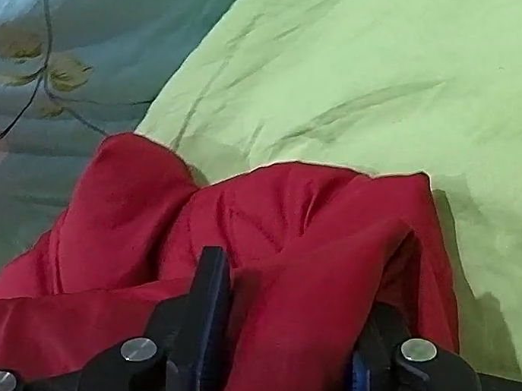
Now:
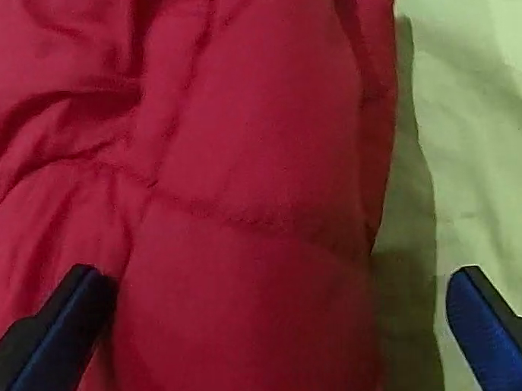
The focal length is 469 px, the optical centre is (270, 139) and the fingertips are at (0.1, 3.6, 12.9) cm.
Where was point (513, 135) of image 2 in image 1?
out of view
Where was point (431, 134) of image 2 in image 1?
[487, 295]
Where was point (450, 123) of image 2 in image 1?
[502, 281]
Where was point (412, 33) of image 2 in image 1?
[449, 206]
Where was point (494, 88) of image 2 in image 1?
out of view
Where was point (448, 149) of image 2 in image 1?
[506, 305]
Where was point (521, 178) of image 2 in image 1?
out of view
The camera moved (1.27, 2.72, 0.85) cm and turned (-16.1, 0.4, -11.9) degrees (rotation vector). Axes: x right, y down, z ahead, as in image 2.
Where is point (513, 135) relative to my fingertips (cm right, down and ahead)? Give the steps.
Match in image 1: out of view, so can't triangulate
Depth by eye ≈ 12.1 cm
Right of the camera ≈ 6.9 cm
Down from the camera ≈ -0.1 cm
From the fingertips = (right, down, depth) − fingertips = (6.9, -0.1, 12.1) − (0.1, 3.6, 12.9) = (6.8, -3.7, -0.8) cm
Between the fingers? no
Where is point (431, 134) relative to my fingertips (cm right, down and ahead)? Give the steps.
Match in image 1: (487, 295)
Lens distortion: too large to triangulate
Depth by eye ≈ 14.2 cm
Right of the camera ≈ 5.1 cm
Down from the camera ≈ -0.2 cm
From the fingertips = (right, down, depth) − fingertips = (5.1, -0.2, 14.2) − (0.1, 3.6, 12.9) = (5.0, -3.8, 1.3) cm
Between the fingers? no
